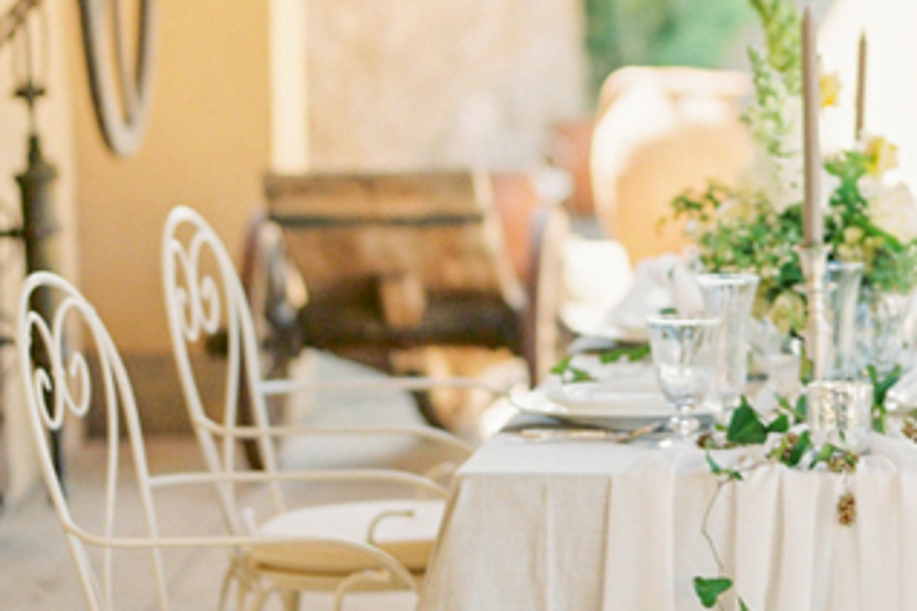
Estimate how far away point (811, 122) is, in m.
2.727
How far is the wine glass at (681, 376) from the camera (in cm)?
285.2
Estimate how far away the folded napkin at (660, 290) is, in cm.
388.1
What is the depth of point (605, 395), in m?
2.969
